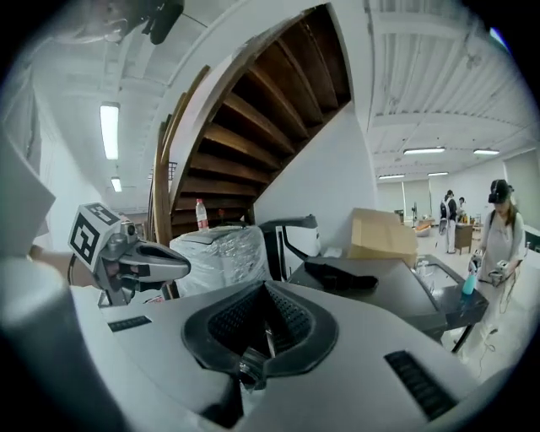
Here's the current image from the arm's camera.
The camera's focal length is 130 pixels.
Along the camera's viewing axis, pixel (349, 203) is 142.6 cm out.
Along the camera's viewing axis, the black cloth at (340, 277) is 43.7 cm out.
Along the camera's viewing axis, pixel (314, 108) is 108.7 cm out.
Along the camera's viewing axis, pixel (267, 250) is 134.9 cm out.
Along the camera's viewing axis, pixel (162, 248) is 18.0 cm out.
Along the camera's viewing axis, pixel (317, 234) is 133.7 cm out.
